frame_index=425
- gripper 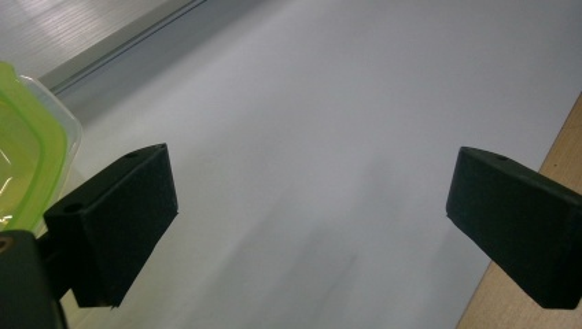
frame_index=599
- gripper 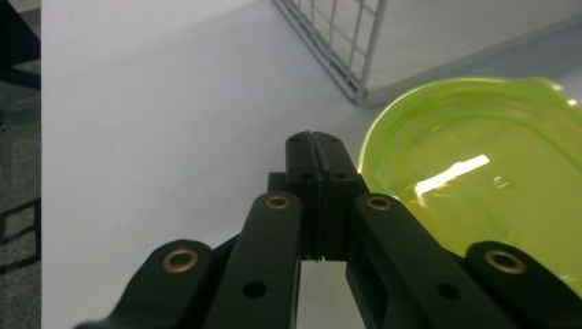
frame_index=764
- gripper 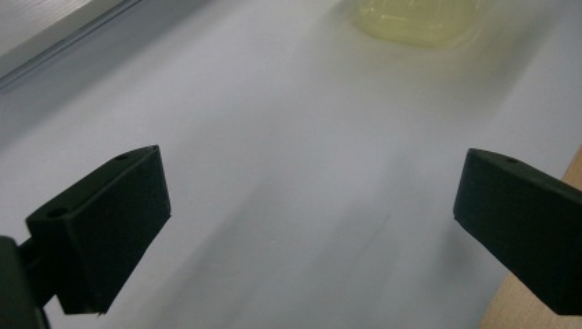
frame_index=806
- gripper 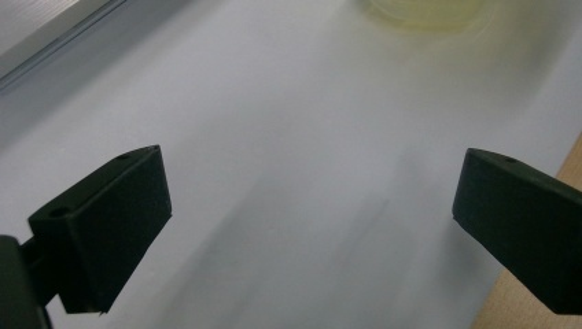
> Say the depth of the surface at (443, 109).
0.136 m.
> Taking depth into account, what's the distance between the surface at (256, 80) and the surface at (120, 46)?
0.091 m.
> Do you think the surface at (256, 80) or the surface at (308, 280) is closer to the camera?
The surface at (308, 280).
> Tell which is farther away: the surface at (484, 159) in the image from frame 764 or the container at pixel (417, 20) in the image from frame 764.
The container at pixel (417, 20) in the image from frame 764.
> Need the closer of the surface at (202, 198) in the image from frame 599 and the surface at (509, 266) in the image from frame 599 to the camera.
The surface at (509, 266) in the image from frame 599.
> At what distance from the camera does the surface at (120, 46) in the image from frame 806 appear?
0.177 m.
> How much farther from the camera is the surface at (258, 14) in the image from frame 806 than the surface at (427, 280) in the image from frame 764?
0.066 m.
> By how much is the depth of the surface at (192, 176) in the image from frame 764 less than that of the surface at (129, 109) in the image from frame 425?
0.046 m.
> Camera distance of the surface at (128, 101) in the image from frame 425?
0.186 m.
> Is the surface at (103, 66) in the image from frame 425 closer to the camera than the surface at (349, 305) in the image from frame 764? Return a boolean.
False
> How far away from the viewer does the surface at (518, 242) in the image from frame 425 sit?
0.069 m.
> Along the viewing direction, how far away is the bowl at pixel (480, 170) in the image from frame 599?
0.166 m.
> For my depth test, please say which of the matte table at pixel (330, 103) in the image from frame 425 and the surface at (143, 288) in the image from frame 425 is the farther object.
The matte table at pixel (330, 103) in the image from frame 425.
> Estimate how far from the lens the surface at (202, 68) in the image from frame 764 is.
0.167 m.
